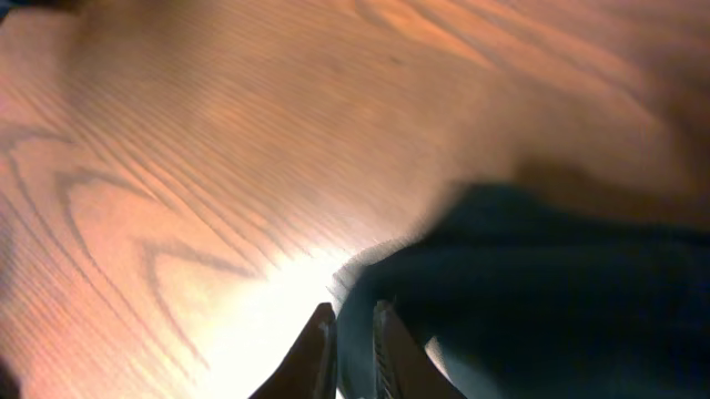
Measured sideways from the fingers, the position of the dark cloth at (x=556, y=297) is 4.2 inches right.
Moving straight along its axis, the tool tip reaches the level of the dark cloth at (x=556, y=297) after 3.0 inches.
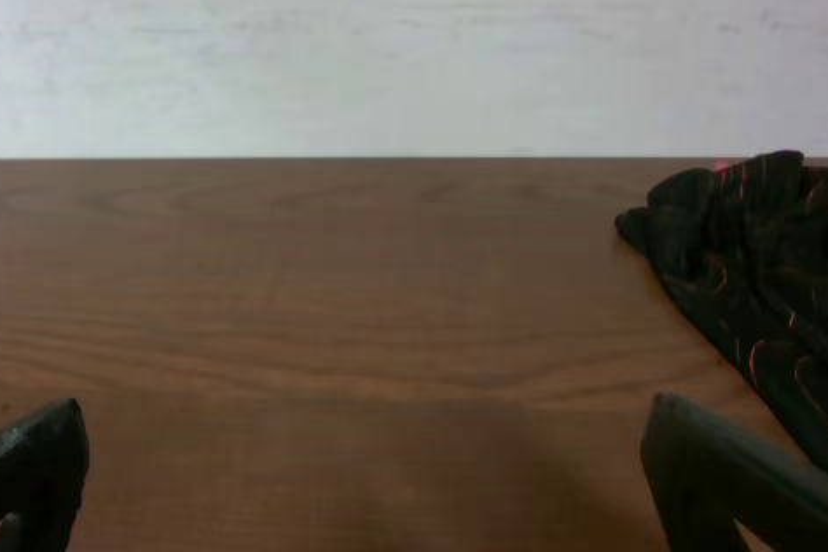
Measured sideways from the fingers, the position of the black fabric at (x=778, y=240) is 12.0 inches right.
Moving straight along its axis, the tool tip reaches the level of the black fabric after 12.0 inches.
